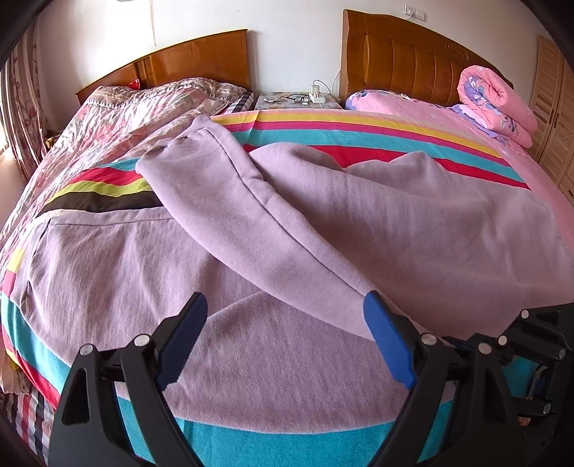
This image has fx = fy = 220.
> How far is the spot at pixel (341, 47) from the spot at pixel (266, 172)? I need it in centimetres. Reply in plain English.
Just about 143.8 cm.
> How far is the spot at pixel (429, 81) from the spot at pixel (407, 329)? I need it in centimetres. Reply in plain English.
Just about 166.7 cm.
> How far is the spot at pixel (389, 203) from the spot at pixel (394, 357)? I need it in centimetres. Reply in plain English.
Just about 14.8 cm.
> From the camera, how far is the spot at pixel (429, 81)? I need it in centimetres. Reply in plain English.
The depth is 98.0 cm.
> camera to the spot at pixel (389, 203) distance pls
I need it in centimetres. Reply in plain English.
The depth is 18.7 cm.
